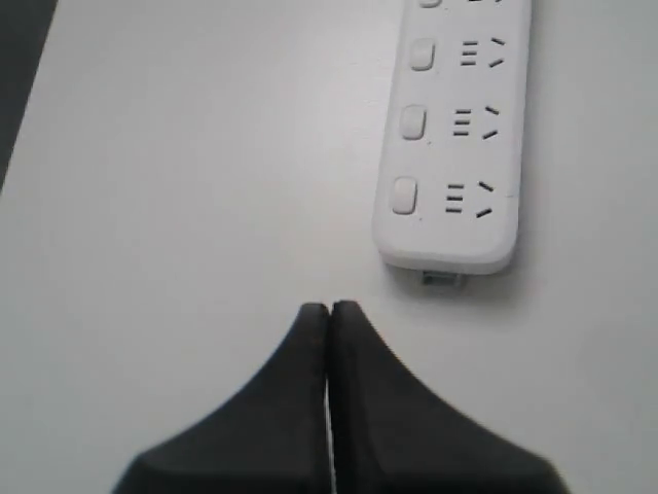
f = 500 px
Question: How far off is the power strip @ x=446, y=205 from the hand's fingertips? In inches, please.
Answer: The power strip is 5.8 inches away.

